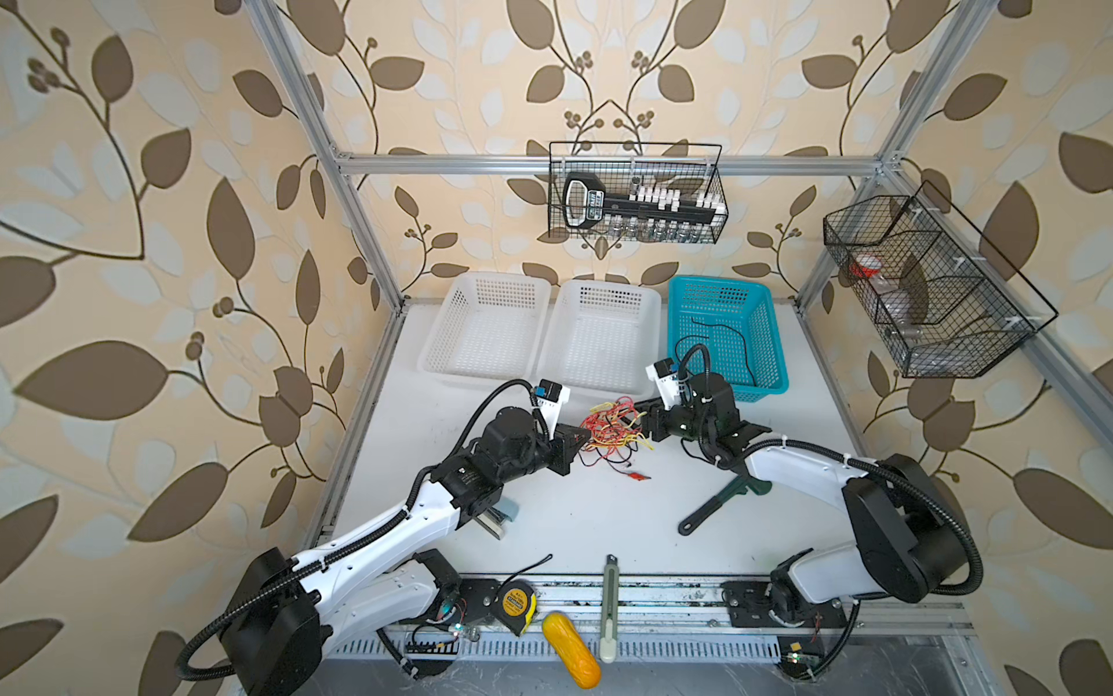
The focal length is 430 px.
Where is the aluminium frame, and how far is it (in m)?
(517, 614), 0.711 m
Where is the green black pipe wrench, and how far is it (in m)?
(685, 525), 0.832 m
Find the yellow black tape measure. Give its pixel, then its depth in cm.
(515, 602), 72.4 cm
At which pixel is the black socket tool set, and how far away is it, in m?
(587, 203), 0.855 m
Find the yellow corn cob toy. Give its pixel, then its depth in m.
(570, 646), 0.681 m
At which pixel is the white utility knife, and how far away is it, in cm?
(610, 571), 77.9 cm
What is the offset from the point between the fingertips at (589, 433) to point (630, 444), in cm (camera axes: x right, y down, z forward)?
7.1, 1.5, -2.0
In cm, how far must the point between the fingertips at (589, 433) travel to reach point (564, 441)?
11.2
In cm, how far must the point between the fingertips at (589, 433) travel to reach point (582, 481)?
18.7
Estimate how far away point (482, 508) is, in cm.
58.3
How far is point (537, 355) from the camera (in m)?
0.98
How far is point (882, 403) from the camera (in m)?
0.96
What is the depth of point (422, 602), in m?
0.62
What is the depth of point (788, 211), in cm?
103.6
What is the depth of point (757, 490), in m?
0.86
